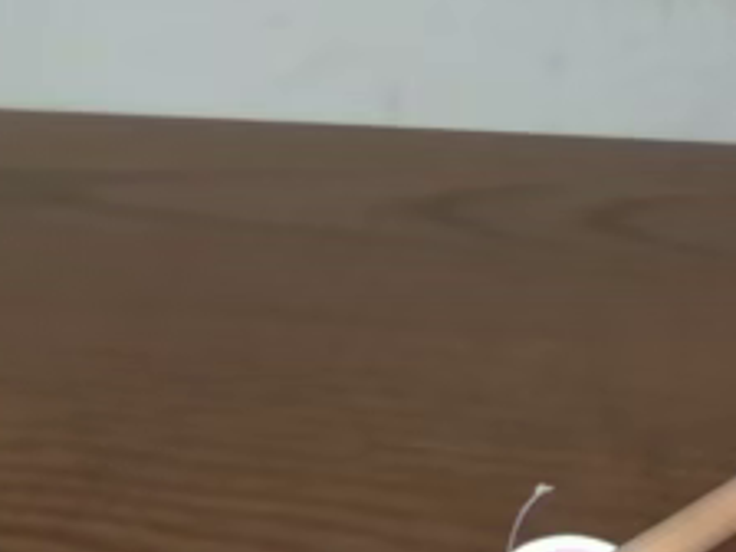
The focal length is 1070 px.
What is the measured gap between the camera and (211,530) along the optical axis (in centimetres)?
34.0

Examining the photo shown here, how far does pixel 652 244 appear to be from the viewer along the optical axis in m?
0.498

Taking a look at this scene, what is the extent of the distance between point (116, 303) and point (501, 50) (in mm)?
258

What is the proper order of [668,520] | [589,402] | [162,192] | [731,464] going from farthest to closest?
[162,192], [589,402], [731,464], [668,520]

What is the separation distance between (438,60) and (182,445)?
0.299m

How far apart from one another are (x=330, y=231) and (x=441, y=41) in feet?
0.470

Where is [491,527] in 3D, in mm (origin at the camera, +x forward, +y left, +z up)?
(339, -40, -81)

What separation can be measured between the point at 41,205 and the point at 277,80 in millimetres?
153

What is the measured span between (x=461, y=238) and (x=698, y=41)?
0.601 feet

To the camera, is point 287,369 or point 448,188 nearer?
point 287,369

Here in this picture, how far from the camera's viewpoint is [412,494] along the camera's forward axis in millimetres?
354

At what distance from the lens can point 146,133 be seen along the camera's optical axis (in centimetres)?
61.6

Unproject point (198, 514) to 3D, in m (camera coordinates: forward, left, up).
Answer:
(0.348, 0.054, -0.077)

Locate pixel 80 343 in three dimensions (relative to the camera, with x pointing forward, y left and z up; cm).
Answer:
(43.2, 11.4, -2.7)

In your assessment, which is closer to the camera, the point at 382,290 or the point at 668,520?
the point at 668,520

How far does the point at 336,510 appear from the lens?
0.348m

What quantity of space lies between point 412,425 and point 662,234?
0.190m

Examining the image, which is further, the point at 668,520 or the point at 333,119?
the point at 333,119

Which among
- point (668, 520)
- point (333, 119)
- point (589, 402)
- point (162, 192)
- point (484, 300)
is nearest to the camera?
point (668, 520)

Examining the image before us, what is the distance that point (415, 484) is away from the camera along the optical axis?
1.171 feet

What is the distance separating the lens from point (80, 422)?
0.390 metres

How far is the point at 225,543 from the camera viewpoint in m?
0.336

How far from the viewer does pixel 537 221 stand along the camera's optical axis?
518 millimetres
